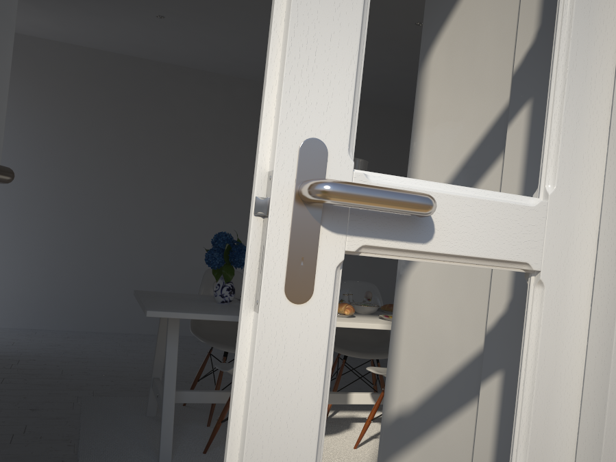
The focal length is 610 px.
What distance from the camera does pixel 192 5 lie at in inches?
169

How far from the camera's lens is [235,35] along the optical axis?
4.81 metres

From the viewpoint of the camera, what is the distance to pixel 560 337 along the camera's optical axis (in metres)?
0.94

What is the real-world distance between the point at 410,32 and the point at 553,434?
12.5 ft

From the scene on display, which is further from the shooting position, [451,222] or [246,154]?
[246,154]

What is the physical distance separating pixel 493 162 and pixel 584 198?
48 centimetres

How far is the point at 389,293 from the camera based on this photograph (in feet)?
21.7

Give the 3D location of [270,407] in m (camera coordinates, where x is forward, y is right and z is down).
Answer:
(0.78, -0.05, 0.23)

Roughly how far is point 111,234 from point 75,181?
1.85 ft

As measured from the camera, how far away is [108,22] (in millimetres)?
4841

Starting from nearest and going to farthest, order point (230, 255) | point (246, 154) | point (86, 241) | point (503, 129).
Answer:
point (503, 129), point (230, 255), point (86, 241), point (246, 154)

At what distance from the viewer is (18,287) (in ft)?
17.7

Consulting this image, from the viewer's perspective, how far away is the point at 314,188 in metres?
0.75

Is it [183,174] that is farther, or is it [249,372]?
[183,174]

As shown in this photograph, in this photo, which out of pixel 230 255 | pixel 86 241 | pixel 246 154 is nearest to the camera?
pixel 230 255

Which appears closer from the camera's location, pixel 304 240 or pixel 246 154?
pixel 304 240

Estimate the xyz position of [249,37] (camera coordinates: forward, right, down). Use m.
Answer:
(4.81, -0.46, -1.52)

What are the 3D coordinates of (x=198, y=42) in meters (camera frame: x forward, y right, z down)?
(5.09, -0.91, -1.56)

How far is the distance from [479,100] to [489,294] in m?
0.49

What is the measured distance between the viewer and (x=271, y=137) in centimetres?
81

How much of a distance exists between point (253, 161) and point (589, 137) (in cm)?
526

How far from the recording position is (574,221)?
945 mm

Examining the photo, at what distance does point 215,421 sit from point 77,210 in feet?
10.0
